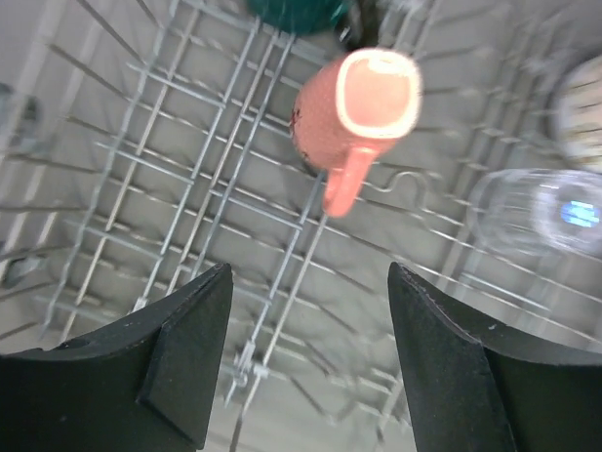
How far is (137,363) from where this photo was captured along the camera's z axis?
71mm

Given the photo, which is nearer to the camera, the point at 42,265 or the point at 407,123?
the point at 407,123

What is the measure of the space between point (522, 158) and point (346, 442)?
257 mm

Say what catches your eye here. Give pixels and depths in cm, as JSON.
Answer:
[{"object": "salmon mug", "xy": [365, 111], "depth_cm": 18.2}]

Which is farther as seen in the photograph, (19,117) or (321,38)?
(321,38)

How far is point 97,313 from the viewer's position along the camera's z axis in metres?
0.277

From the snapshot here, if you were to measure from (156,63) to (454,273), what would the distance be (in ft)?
0.876

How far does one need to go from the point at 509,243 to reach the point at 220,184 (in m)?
0.214

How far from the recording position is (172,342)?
88 mm

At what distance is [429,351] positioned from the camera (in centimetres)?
9.7

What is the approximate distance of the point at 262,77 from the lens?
274 millimetres

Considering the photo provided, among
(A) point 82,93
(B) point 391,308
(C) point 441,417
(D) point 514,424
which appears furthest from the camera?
(A) point 82,93

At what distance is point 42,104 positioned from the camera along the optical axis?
270 millimetres

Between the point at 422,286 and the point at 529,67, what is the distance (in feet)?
0.830

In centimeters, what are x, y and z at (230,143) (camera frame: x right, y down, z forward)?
(-5.0, -5.9, 27.4)

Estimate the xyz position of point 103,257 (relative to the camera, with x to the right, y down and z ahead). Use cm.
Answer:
(-14.2, 2.3, 27.6)

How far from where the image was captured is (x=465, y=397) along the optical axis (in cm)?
7.5

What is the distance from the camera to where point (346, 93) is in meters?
0.180
